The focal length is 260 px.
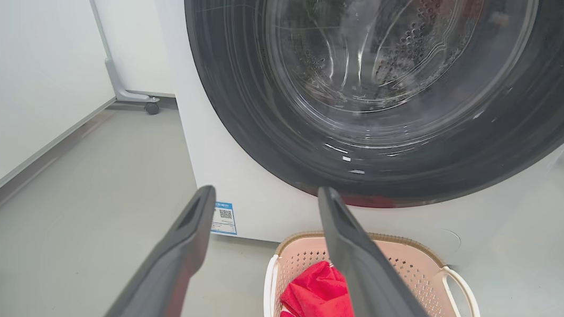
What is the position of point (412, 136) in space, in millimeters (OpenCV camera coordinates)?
(185, -31, 373)

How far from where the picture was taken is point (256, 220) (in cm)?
53.6

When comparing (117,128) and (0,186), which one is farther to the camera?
(117,128)

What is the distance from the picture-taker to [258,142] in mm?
375

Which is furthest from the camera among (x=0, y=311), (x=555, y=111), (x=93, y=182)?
(x=93, y=182)

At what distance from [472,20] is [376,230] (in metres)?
0.360

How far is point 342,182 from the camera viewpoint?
0.386 metres

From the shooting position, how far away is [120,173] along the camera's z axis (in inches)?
30.09

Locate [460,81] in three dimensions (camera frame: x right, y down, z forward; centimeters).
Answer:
(23.5, -10.1, 34.4)

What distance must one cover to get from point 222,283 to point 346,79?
1.466ft

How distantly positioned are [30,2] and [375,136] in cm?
89.2

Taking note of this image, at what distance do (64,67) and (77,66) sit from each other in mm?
53

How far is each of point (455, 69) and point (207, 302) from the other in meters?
0.556

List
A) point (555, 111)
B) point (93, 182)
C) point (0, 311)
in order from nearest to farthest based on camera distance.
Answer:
point (555, 111) → point (0, 311) → point (93, 182)

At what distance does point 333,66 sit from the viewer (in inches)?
14.78

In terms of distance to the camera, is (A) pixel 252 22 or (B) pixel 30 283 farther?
(B) pixel 30 283

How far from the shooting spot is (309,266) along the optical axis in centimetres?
48.3

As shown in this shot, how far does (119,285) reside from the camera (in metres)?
0.500

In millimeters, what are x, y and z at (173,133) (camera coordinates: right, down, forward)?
(-408, -89, 952)

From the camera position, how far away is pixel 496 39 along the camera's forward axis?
29.9 cm

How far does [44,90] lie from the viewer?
68.3cm

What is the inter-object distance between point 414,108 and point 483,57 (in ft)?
0.326

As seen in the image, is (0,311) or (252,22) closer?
(252,22)
